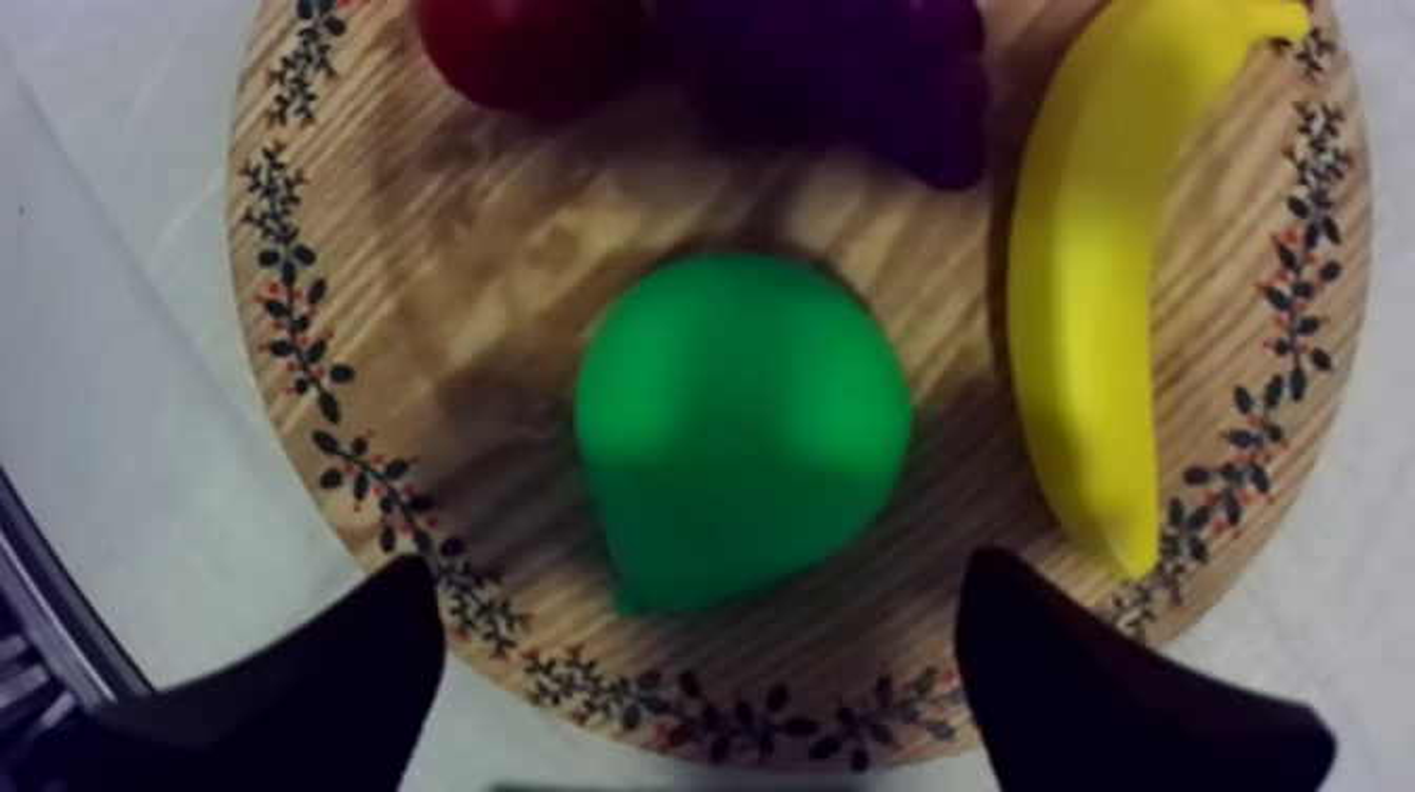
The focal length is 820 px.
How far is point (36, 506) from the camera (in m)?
0.225
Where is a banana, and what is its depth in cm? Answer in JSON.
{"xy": [1098, 276], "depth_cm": 14.8}
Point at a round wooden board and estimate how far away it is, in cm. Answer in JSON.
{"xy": [508, 234], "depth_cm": 19.1}
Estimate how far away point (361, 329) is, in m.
0.192
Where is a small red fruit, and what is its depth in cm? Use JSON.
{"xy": [516, 45], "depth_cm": 15.0}
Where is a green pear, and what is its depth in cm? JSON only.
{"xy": [738, 422], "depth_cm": 13.8}
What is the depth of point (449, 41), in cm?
14.9
